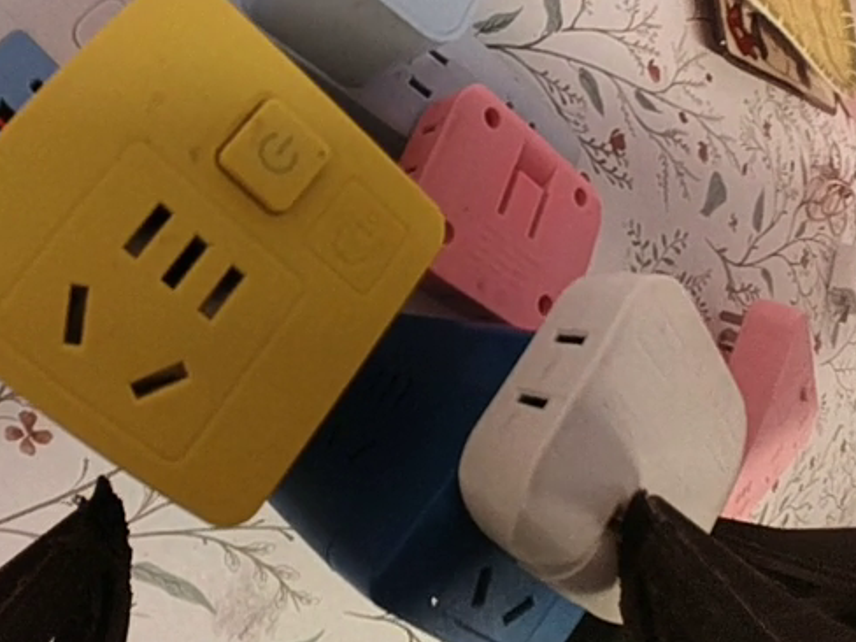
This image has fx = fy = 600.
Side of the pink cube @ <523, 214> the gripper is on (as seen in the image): left
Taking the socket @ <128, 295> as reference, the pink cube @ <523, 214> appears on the right side in the photo.
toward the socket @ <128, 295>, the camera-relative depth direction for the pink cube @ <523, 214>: closer
